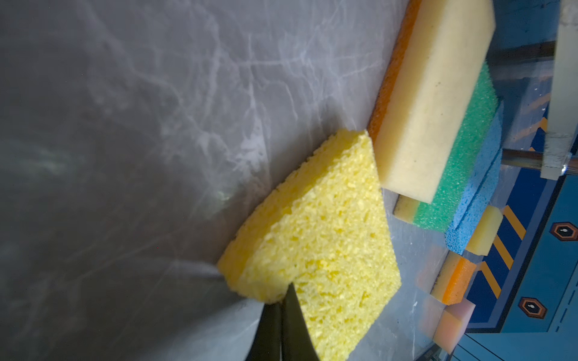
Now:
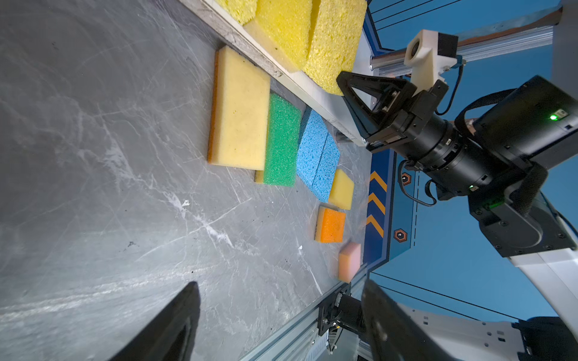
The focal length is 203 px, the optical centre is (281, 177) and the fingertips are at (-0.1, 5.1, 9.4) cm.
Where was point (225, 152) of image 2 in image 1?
[402, 166]
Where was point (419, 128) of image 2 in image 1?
out of view
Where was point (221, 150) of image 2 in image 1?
[398, 160]
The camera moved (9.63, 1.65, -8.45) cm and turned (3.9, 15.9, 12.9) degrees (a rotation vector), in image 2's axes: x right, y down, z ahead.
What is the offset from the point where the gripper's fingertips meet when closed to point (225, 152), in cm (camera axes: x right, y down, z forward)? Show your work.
Same point in image 1: (402, 166)
Lens distortion: small
With the camera's turn undone = (402, 166) rotated by (-3.9, -15.9, -12.9) degrees = (332, 162)
Parallax in x = 332 - 225 = 107 px
Pixels from centre = 332 - 281 = 51 px
Depth = (focal length * move right - pixels from centre * move ahead) / parallax = (203 * 9.63 - 51 * (-8.45)) / 107 = (1954.89 - (-430.95)) / 107 = 2385.84 / 107 = 22.3 cm
Right of the camera ~ -6.1 cm
Down from the camera ~ -2.5 cm
Offset = (right, down, depth) - fingertips = (-6.1, -2.5, 22.3) - (-0.1, 5.1, 9.4) = (-6.0, -7.6, 12.9) cm
Between the fingers? no
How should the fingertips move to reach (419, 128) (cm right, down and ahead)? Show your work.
Same point in image 1: out of view, so can't triangulate
Depth by eye ~ 20.6 cm
Right of the camera ~ 14.1 cm
Down from the camera ~ -4.6 cm
Offset = (right, down, depth) - fingertips = (14.1, -4.6, 20.6) - (-0.1, 5.1, 9.4) = (14.2, -9.7, 11.2) cm
Between the fingers? no
